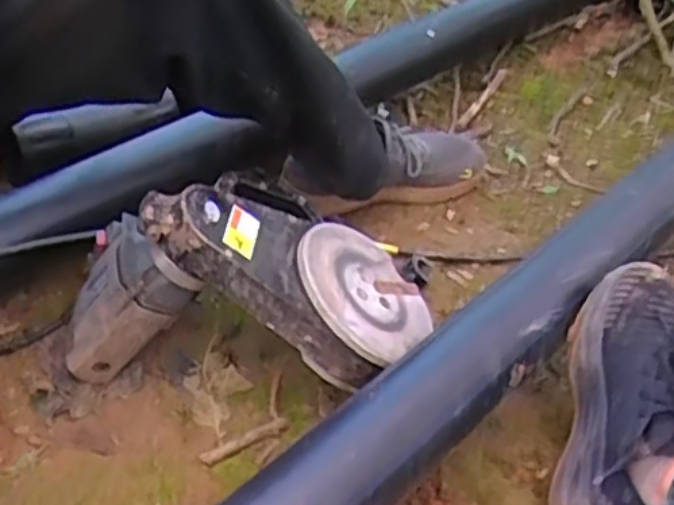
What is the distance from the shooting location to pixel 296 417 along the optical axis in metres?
0.811

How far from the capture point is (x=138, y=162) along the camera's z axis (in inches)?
35.65

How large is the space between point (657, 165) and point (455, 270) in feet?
0.992

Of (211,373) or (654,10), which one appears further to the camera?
(654,10)

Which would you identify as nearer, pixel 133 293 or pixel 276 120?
pixel 133 293

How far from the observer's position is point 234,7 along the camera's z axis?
27.41 inches

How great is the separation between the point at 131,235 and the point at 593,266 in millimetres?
467

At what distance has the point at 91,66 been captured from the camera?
69.9 centimetres

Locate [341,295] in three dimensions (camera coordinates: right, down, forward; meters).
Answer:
(0.004, 0.040, 0.762)

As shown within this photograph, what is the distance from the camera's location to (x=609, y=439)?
28.55 inches

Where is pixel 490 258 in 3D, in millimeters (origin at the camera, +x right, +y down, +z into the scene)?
(195, 8, 1028)

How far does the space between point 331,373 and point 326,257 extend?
0.371 ft

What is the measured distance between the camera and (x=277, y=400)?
81.4 centimetres

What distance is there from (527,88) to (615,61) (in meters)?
0.202

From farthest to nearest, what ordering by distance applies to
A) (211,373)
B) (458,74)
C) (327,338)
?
(458,74), (211,373), (327,338)

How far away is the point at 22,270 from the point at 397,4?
868 mm

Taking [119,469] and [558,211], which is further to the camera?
[558,211]

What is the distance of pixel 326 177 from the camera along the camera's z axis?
0.921m

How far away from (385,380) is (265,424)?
17.7 centimetres

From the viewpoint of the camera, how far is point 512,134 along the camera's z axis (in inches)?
47.73

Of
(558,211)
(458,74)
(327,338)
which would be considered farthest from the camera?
(458,74)

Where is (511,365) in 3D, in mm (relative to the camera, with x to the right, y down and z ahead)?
(155, 101, 725)

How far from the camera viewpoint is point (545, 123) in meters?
1.240
